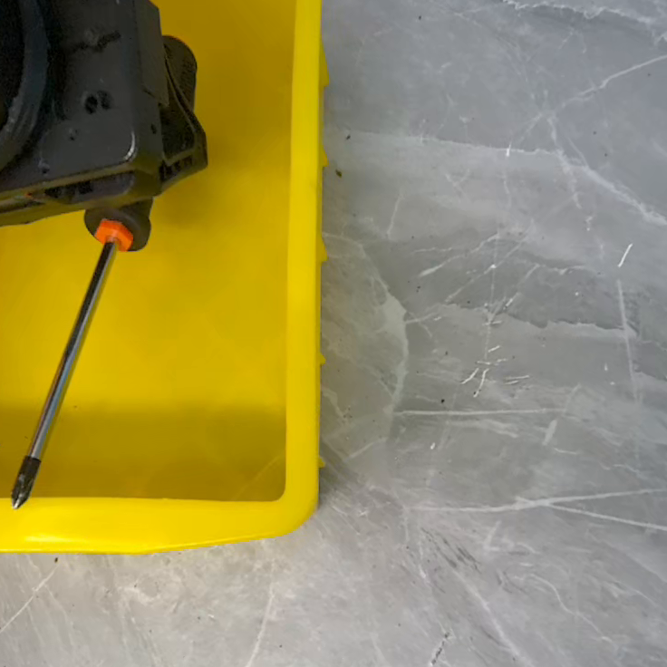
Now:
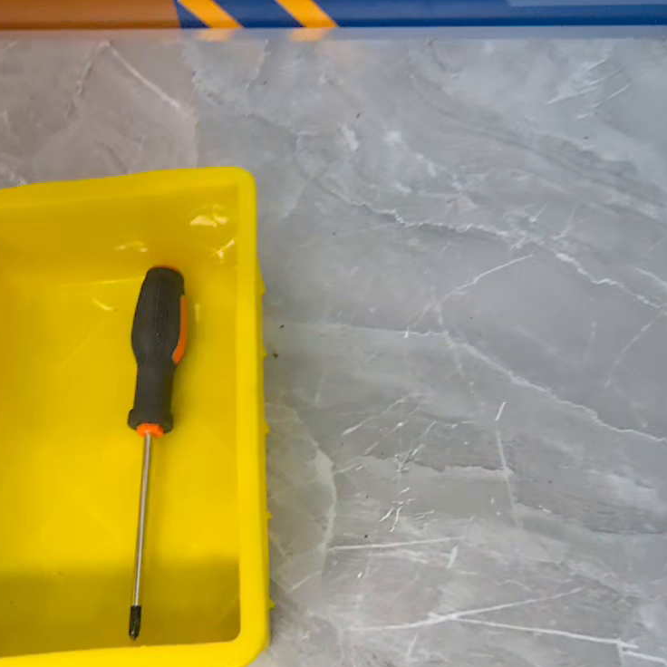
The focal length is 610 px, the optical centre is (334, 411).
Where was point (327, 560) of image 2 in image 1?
[394, 426]
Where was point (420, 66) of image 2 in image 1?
out of view
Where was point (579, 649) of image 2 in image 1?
out of view
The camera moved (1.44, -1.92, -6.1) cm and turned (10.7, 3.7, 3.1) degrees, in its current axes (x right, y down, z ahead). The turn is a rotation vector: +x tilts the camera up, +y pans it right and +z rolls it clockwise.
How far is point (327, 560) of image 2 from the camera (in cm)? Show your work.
Match in image 1: (394, 426)
Lens distortion: small, but non-square pixels can throw off triangulation
Depth ≈ 32.4 cm
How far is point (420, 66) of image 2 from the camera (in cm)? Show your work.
Match in image 1: out of view, so can't triangulate
Depth ≈ 46.4 cm
